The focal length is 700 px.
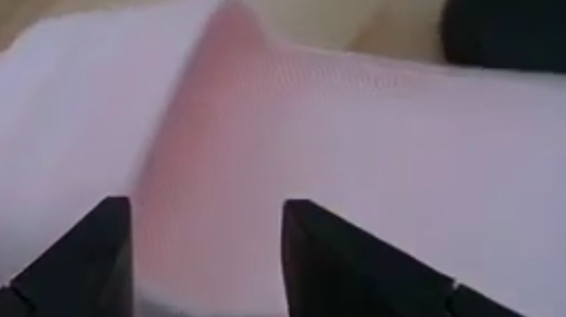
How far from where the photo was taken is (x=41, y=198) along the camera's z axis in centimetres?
16.3

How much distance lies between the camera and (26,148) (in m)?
0.173

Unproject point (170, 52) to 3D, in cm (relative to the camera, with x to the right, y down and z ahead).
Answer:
(-3.0, -2.8, 18.0)

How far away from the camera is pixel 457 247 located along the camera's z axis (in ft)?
0.576

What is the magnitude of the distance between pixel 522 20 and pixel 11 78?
0.172 meters

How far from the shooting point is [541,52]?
0.814ft

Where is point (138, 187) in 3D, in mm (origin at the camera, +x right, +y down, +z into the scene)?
(-34, 7, 161)

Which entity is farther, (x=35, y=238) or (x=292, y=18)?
(x=292, y=18)

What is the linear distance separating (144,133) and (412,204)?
0.069m

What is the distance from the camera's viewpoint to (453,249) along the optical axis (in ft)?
0.575

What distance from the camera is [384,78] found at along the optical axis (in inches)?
8.05

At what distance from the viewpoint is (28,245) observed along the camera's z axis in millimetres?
161

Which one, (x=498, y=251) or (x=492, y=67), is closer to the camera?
(x=498, y=251)

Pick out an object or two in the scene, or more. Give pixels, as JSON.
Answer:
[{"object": "pale pink slide", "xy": [316, 189]}]

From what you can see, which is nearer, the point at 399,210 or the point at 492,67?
the point at 399,210

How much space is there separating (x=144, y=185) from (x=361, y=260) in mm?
91

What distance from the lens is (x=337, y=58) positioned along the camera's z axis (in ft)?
0.689
